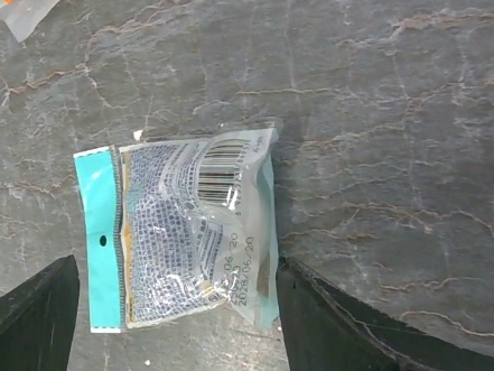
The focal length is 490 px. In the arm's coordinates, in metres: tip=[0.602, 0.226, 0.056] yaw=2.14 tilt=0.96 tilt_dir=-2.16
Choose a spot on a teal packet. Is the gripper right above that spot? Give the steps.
Teal packet: pixel (178, 204)
Where the gripper would land: (207, 258)
Offset right in the image ≈ -0.013 m
Offset up in the image ≈ 0.019 m
Image right, in the arm's axes = (cos(yaw), sin(yaw)) = (cos(2.14), sin(2.14)) = (-0.539, 0.842)
Image up, in the arm's axes = (-sin(yaw), cos(yaw)) = (-0.842, -0.539)
Move = offset right * image right + offset up * image up = -0.013 * (-0.539, 0.842) + 0.019 * (-0.842, -0.539) = (-0.009, -0.021) m
Target = tip + move = (0.602, 0.226) + (-0.009, -0.021) = (0.593, 0.205) m
Length of the move = sqrt((-0.009)^2 + (-0.021)^2) = 0.023 m
Lined up (within 0.02 m)? 0.023 >= 0.02, so no
